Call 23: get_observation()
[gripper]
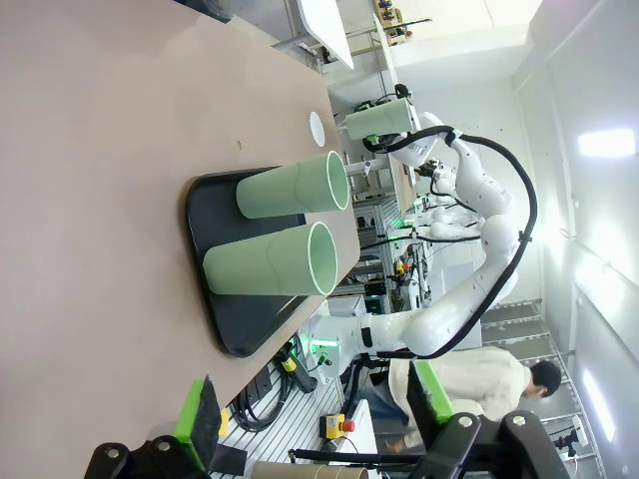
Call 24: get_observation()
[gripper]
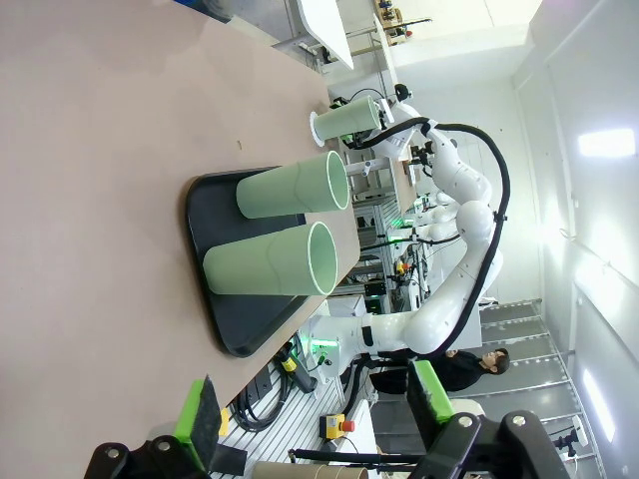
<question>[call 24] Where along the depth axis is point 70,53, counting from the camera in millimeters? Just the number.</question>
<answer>269</answer>
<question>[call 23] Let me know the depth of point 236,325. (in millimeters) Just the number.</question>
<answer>508</answer>
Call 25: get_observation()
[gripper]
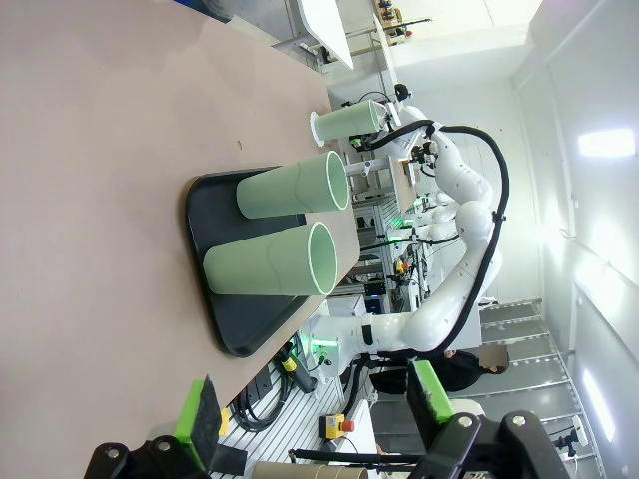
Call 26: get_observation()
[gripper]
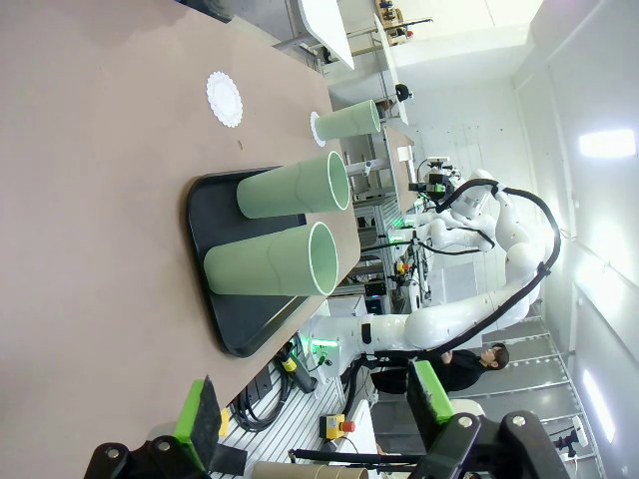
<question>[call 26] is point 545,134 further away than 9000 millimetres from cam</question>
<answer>No</answer>
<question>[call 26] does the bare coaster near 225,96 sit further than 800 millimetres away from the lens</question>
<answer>No</answer>
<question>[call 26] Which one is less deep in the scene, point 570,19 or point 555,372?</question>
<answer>point 570,19</answer>
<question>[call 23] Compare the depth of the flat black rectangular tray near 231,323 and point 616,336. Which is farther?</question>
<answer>point 616,336</answer>
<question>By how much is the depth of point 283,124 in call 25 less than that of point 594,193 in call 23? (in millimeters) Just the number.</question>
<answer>2044</answer>
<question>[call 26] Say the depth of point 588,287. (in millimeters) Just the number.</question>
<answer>3074</answer>
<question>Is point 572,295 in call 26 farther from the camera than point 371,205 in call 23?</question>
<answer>Yes</answer>
